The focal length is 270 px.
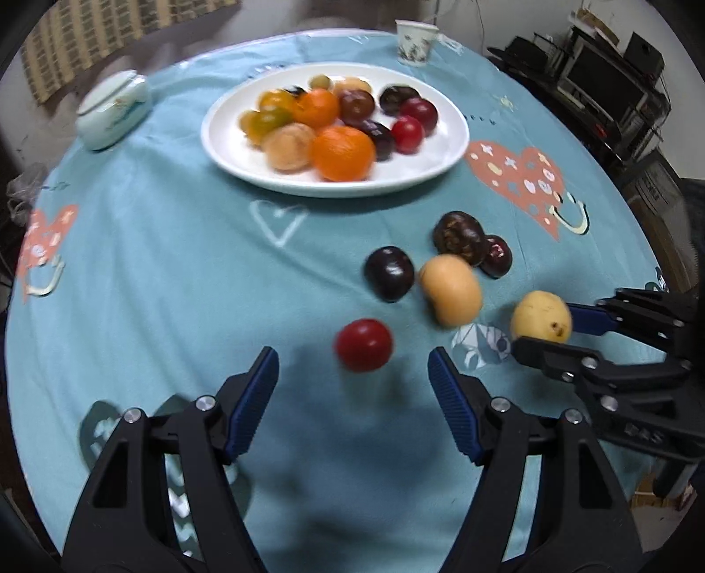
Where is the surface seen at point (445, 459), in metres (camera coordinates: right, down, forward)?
(0.056, 0.107, 0.129)

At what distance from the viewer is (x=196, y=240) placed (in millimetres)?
178

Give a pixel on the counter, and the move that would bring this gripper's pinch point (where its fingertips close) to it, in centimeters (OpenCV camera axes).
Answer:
[154,265], offset (-15.0, -4.6, 3.6)

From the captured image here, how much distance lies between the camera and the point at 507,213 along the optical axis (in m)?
0.21

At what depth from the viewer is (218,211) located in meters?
0.19

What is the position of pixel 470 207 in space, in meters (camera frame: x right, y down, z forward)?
(0.100, -0.061, 0.210)

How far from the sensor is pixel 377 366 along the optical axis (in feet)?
0.45

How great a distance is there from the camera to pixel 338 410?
140 mm

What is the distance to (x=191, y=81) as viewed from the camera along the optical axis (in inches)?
11.43

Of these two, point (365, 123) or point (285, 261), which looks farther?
point (365, 123)

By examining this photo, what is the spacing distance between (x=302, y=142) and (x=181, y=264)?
12.5cm

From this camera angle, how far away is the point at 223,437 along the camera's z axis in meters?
0.06

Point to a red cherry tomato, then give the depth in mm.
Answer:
(364, 345), 135 mm

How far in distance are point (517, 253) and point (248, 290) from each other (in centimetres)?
21.1

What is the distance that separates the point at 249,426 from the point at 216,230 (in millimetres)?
151

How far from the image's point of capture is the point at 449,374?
93 mm

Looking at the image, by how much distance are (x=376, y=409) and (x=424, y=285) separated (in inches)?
3.03
